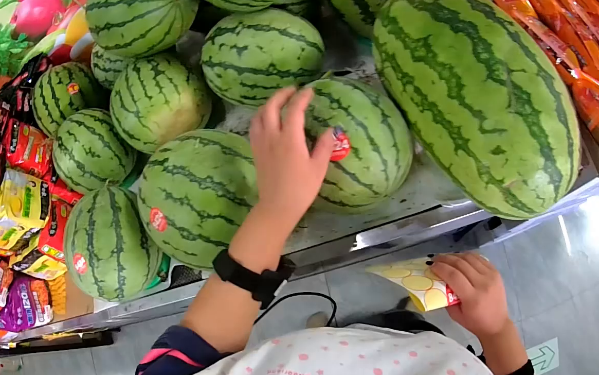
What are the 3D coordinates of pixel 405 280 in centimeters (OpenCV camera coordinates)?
(11.9, 9.7, 32.6)

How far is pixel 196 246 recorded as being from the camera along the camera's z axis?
38.8 centimetres

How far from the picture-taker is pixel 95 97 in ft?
2.07

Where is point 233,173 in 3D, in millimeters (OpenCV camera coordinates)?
(-82, -18, 391)

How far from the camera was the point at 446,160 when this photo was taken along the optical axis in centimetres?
35.9

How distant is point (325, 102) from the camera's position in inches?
14.85

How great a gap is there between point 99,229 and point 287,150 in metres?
0.33

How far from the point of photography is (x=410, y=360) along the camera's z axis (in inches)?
8.91

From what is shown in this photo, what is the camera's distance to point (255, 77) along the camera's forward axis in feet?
1.56

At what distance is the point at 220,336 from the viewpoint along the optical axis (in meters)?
0.29

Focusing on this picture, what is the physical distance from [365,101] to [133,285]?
453 mm

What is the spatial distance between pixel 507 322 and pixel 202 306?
0.36 meters

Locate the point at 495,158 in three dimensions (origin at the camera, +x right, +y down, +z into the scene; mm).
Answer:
(207, -40, 289)

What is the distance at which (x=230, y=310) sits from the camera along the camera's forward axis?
0.30 meters

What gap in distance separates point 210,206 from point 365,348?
0.24m

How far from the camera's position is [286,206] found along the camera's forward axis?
0.32 metres
